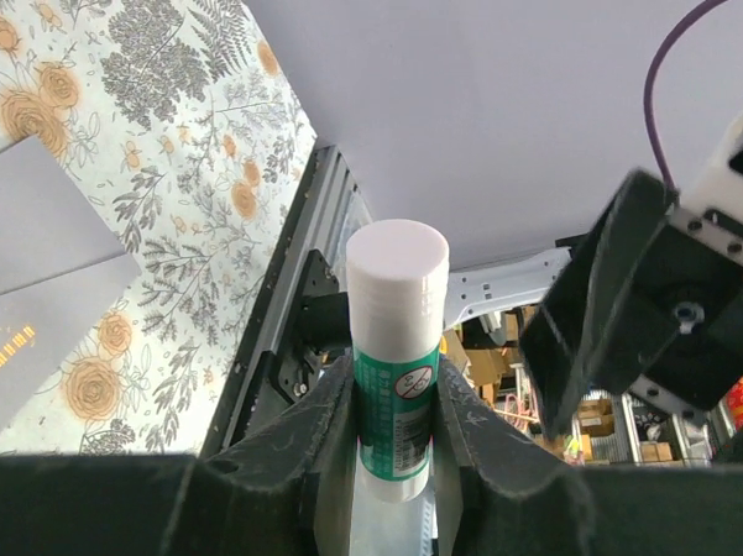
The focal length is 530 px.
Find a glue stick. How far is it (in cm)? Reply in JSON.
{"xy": [397, 250], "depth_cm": 10.1}
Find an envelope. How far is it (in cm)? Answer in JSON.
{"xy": [4, 265], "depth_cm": 29.8}
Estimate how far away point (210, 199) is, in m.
0.492
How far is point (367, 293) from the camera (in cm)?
10.1
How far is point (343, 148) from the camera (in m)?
0.797
